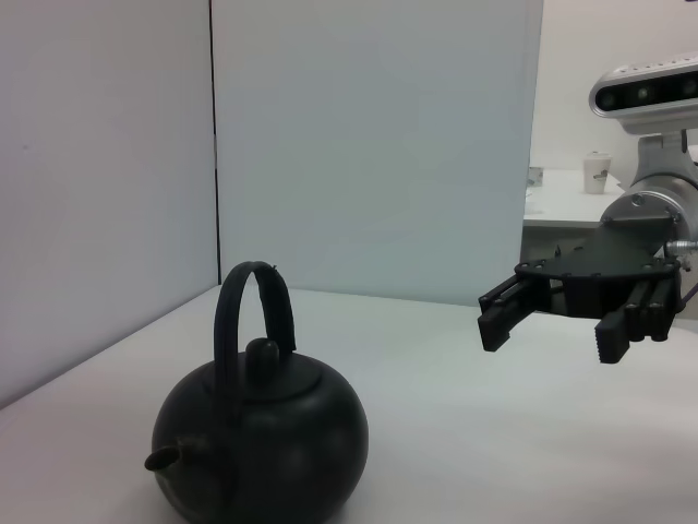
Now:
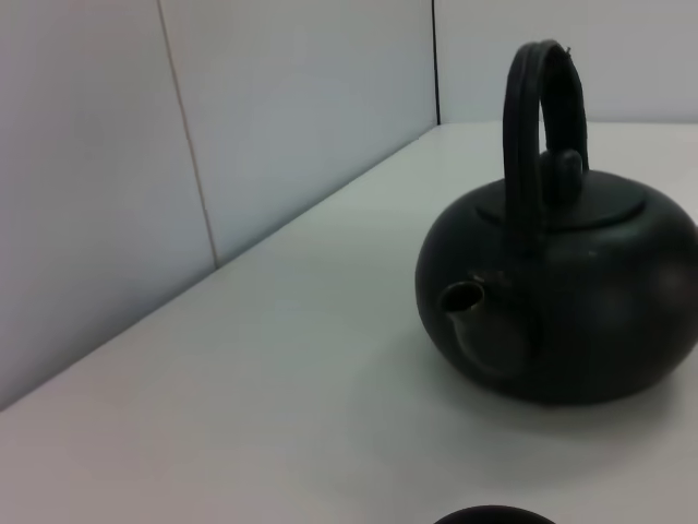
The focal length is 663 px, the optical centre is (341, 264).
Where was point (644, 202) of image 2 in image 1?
[320, 379]
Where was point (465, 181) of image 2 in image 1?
hidden
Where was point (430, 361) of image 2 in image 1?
[165, 507]
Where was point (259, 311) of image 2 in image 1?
[16, 462]
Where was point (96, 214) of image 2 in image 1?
out of view
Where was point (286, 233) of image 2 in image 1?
[56, 384]
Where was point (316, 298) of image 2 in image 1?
[74, 449]
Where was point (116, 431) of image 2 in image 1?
out of view
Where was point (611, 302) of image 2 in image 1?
[290, 457]
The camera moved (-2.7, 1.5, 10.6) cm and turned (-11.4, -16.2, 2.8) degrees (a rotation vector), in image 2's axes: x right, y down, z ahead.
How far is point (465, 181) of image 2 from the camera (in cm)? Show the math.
Same point in image 1: hidden, so can't triangulate
Depth by eye ~ 60.7 cm
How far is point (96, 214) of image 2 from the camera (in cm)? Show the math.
Same point in image 1: out of view, so can't triangulate
Depth by eye ~ 41.8 cm
